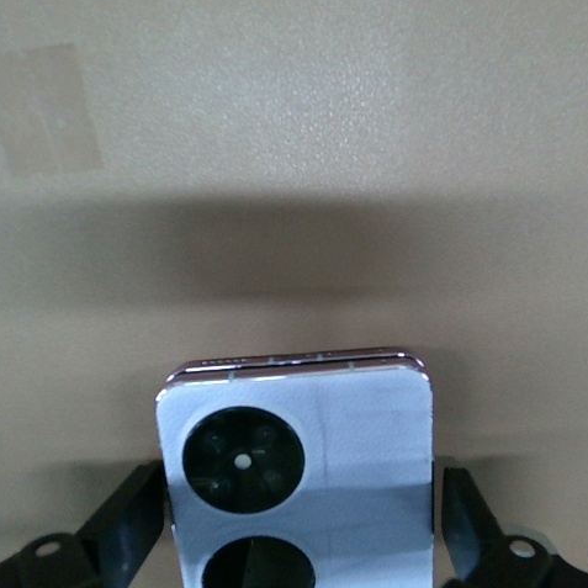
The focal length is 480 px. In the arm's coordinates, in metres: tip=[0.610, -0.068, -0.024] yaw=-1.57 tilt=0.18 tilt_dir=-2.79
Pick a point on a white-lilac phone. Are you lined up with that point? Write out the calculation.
White-lilac phone: at (301, 472)
Spot straight below the gripper: (304, 478)
Error right in the image ≈ 0.000 m
Error up in the image ≈ 0.023 m
Image right, in the arm's axes = (cos(yaw), sin(yaw)) = (cos(-1.57), sin(-1.57)) = (0.001, -1.000)
Image up, in the arm's axes = (-sin(yaw), cos(yaw)) = (1.000, 0.001)
Move = error right · image right + error up · image up = 0.000 · (0.001, -1.000) + 0.023 · (1.000, 0.001) = (0.023, 0.000) m
Goal = tip + move = (0.610, -0.068) + (0.023, 0.000) = (0.633, -0.068) m
Distance to move = √(0.023² + 0.000²) = 0.023 m
Lined up (within 0.02 m)? 0.023 ≥ 0.02, so no
